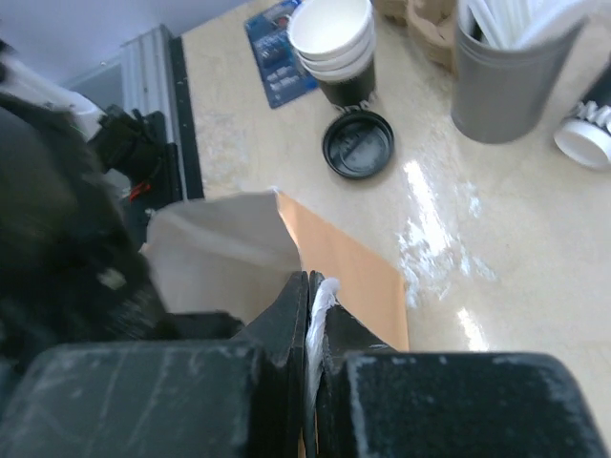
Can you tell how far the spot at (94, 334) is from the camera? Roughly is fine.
133 mm

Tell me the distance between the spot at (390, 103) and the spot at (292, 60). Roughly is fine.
180 mm

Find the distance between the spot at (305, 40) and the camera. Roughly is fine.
404 mm

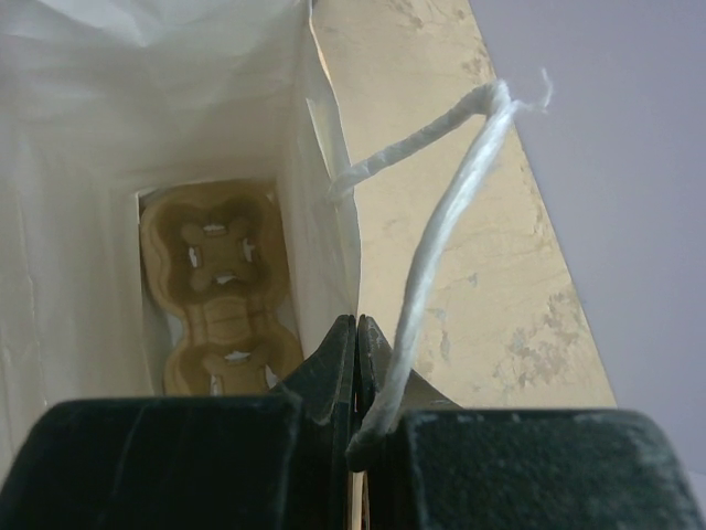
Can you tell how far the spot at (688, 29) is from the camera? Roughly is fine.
425 mm

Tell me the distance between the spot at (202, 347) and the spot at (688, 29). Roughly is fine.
545 mm

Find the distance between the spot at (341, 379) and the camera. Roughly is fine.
89 mm

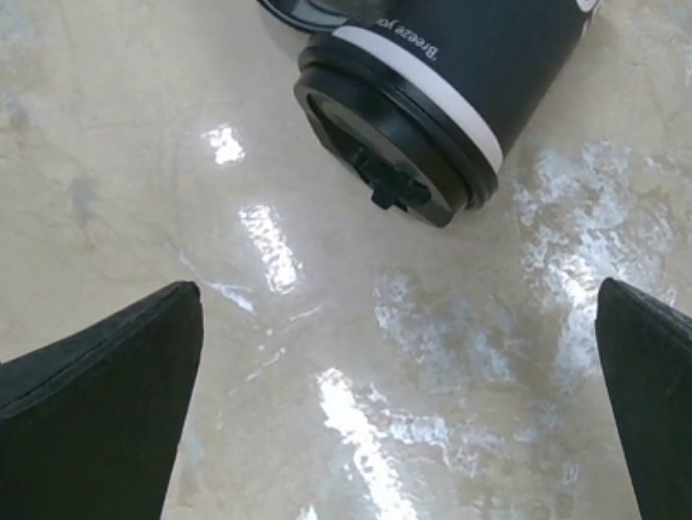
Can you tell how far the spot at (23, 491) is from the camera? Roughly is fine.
85 mm

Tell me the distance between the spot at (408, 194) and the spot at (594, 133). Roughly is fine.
90 mm

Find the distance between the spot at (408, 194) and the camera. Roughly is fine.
259 mm

